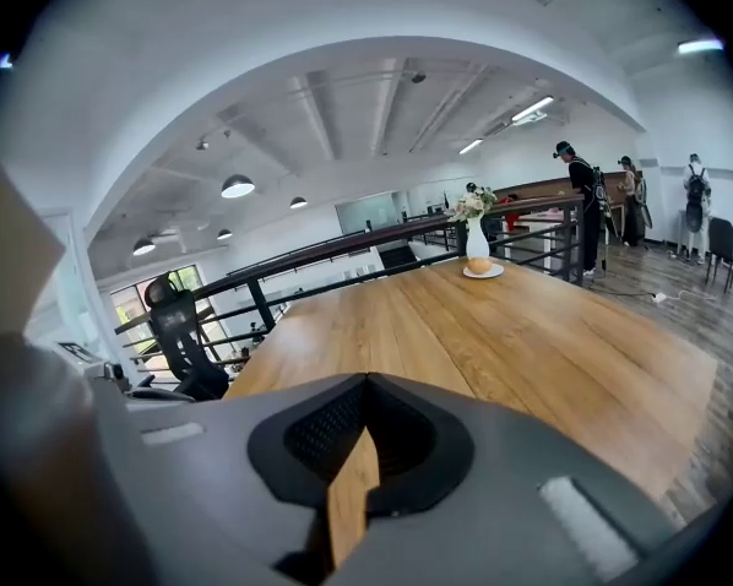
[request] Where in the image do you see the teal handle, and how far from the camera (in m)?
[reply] teal handle not visible
